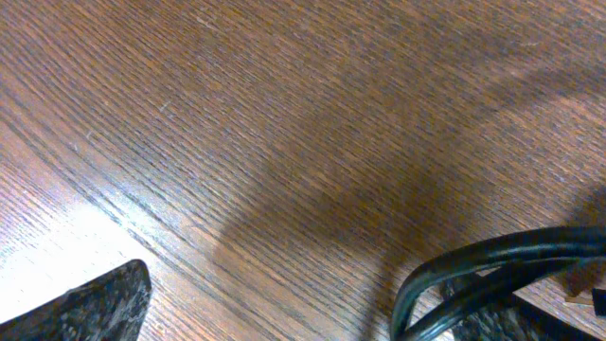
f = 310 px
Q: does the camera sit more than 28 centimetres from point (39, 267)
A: No.
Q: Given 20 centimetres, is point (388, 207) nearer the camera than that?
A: Yes.
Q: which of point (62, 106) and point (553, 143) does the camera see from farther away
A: Point (62, 106).
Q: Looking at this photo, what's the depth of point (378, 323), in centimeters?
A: 10.2 centimetres.
